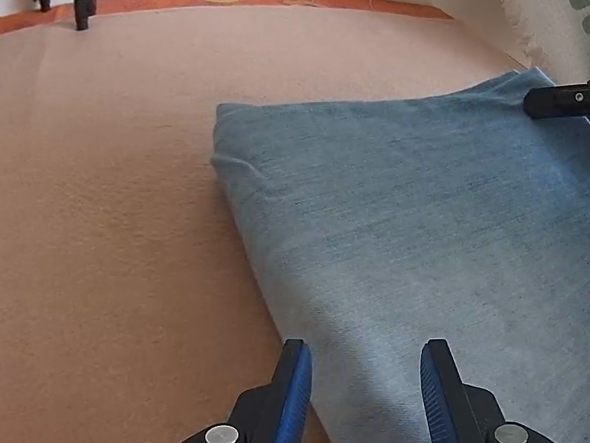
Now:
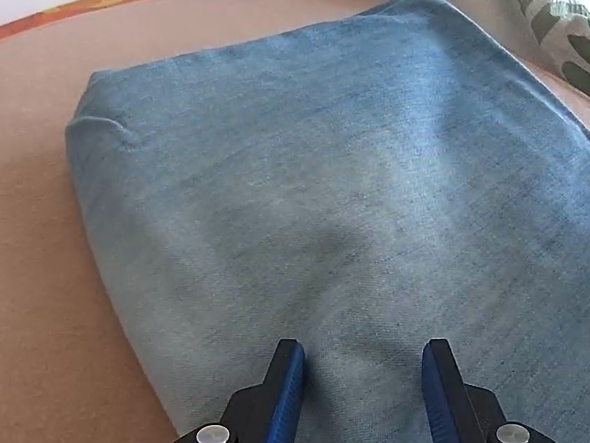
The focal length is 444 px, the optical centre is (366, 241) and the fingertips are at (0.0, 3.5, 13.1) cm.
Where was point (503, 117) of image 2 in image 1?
out of view
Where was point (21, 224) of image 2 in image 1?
[167, 223]
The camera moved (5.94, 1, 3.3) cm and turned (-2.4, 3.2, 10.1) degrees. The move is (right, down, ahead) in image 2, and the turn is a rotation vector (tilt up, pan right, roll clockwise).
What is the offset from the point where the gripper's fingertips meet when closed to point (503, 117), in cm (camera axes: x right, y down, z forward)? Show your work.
Match in image 1: out of view, so can't triangulate
Depth ≈ 21.6 cm
Right of the camera ≈ 7.1 cm
Down from the camera ≈ -6.4 cm
Offset = (right, down, depth) − fingertips = (7.1, -6.4, 21.6) − (0.0, 3.5, 13.1) = (7.1, -9.9, 8.5) cm
Between the fingers? no
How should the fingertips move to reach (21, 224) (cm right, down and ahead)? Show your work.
Match in image 1: (167, 223)
Lens distortion: too large to triangulate
Depth ≈ 17.2 cm
Right of the camera ≈ -17.3 cm
Down from the camera ≈ -0.8 cm
Offset = (right, down, depth) − fingertips = (-17.3, -0.8, 17.2) − (0.0, 3.5, 13.1) = (-17.3, -4.3, 4.1) cm
Between the fingers? no
